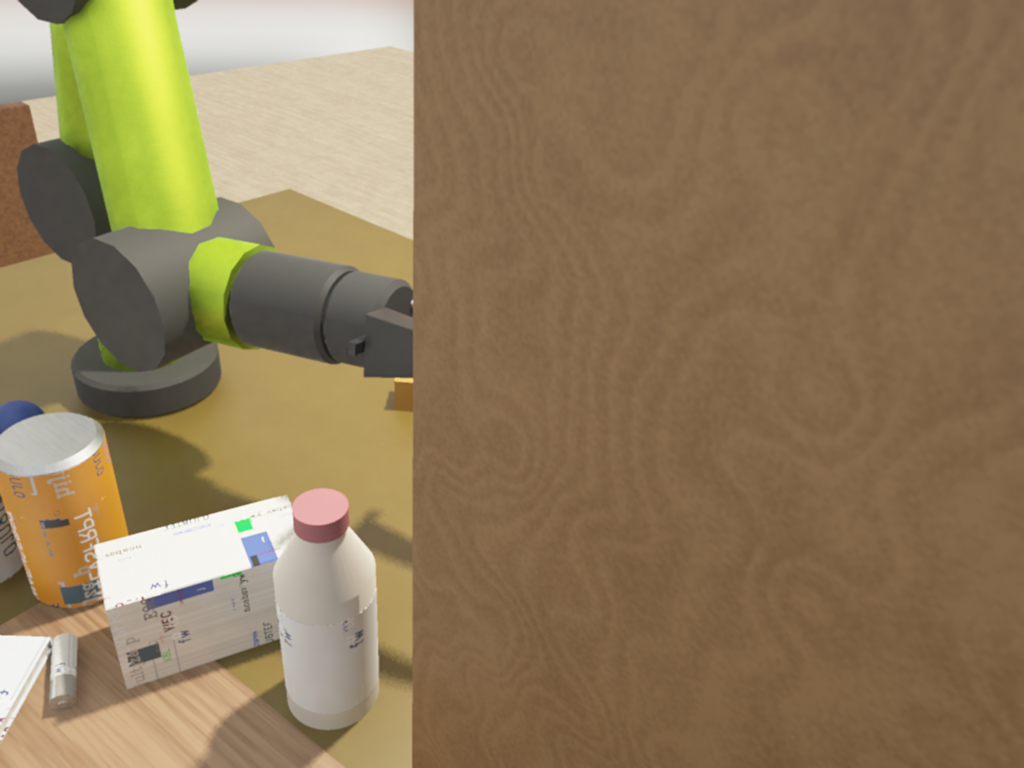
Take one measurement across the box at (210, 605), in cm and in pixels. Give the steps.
True size ≈ 9.0 cm
Endpoints: (189, 521), (224, 656)
Size in the image = √((224 - 189)² + (656 - 521)²) = 139 px
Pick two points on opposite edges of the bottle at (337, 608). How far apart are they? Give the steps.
True size ≈ 5.5 cm
Endpoints: (277, 611), (376, 607)
Size in the image = √((376 - 277)² + (611 - 607)²) = 99 px
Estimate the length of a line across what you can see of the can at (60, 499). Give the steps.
True size ≈ 13.3 cm
Endpoints: (41, 415), (85, 606)
Size in the image = √((85 - 41)² + (606 - 415)²) = 196 px
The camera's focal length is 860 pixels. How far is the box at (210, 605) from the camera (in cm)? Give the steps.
Depth = focal length · true size / size in the image = 860 · 9.0 / 139 = 55.7 cm
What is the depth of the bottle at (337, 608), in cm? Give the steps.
Depth = focal length · true size / size in the image = 860 · 5.5 / 99 = 47.8 cm
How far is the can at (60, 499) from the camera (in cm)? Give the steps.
Depth = focal length · true size / size in the image = 860 · 13.3 / 196 = 58.4 cm
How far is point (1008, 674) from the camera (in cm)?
18.9
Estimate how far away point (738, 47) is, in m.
0.19
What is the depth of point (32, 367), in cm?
83.4
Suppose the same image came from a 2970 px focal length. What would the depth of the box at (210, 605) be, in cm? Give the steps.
Depth = focal length · true size / size in the image = 2970 · 9.0 / 139 = 192.3 cm
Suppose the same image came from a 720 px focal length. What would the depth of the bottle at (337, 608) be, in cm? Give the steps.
Depth = focal length · true size / size in the image = 720 · 5.5 / 99 = 40.0 cm
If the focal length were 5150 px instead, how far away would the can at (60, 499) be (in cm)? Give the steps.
Depth = focal length · true size / size in the image = 5150 · 13.3 / 196 = 349.5 cm
